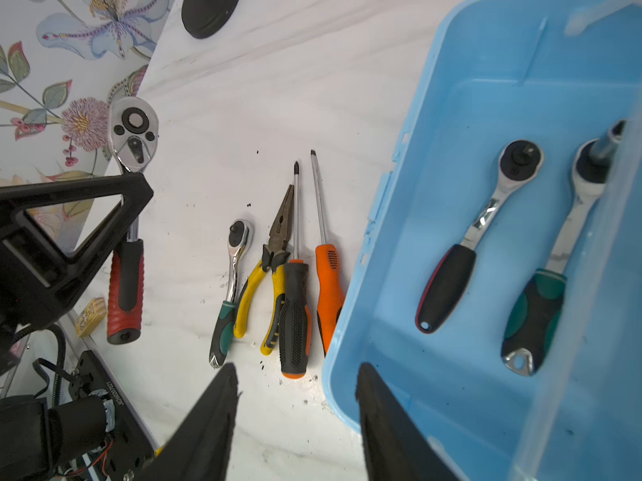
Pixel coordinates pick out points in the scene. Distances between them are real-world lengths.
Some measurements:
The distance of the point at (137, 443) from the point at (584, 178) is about 499 millimeters.
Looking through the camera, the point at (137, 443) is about 322 millimeters away.
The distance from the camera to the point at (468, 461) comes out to 209 millimeters.
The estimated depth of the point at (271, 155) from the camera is 313 millimeters.
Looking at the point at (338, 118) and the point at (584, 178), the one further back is the point at (338, 118).
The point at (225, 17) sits 370 millimeters from the camera.
